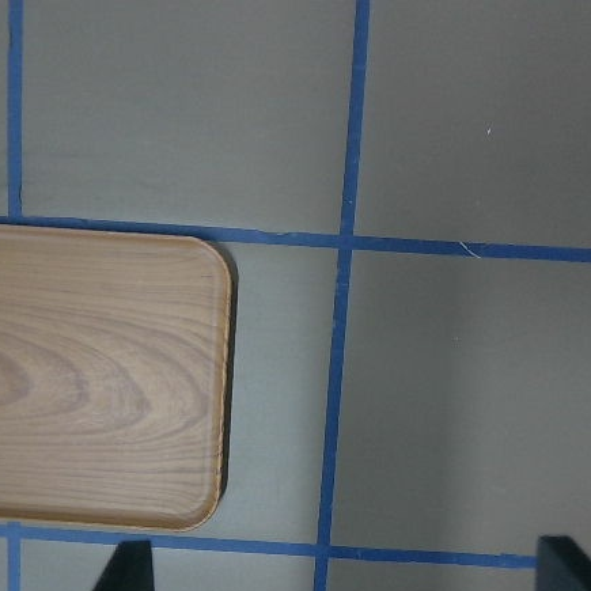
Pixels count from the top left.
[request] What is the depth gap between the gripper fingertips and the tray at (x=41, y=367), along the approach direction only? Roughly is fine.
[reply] 32cm.
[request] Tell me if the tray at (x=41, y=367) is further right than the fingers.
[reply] No.
